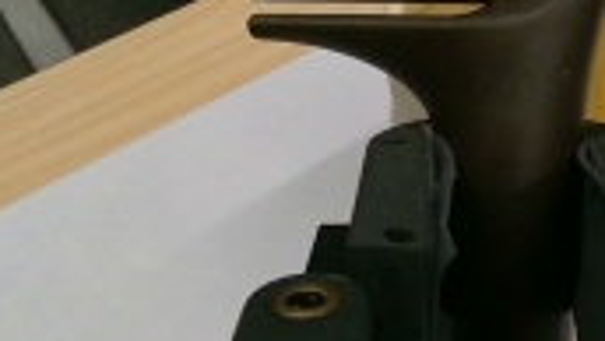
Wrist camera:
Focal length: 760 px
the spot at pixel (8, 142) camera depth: 382 millimetres
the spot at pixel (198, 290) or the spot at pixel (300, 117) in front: the spot at pixel (198, 290)
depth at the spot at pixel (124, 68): 406 millimetres
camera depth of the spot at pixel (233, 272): 288 millimetres
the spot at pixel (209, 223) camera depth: 305 millimetres
